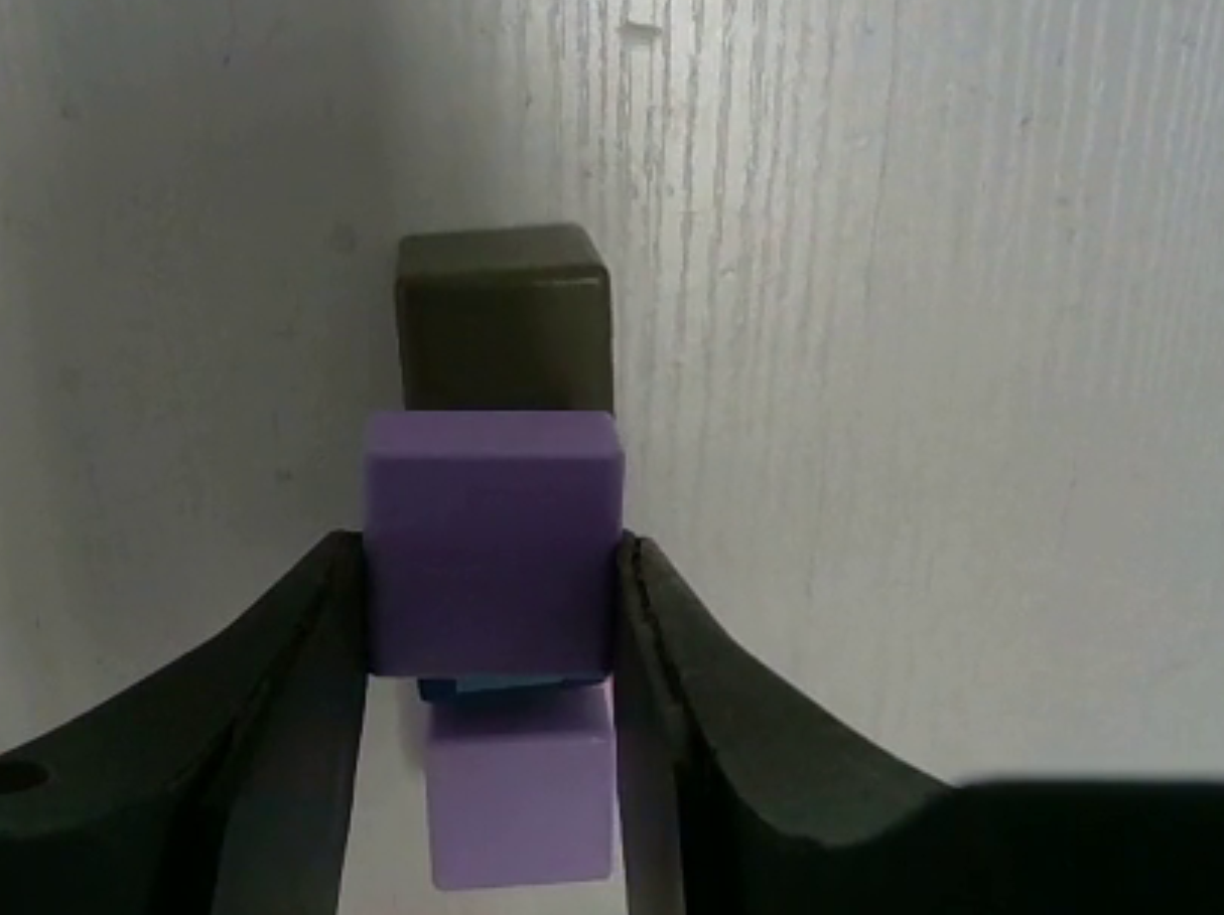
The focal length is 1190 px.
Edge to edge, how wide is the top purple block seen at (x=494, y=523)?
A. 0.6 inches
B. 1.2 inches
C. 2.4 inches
B
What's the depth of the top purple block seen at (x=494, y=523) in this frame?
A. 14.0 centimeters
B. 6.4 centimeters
A
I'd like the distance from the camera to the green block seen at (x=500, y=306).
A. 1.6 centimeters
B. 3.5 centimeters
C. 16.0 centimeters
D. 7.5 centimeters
C
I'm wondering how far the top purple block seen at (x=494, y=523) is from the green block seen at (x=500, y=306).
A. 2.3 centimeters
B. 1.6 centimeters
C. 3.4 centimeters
C
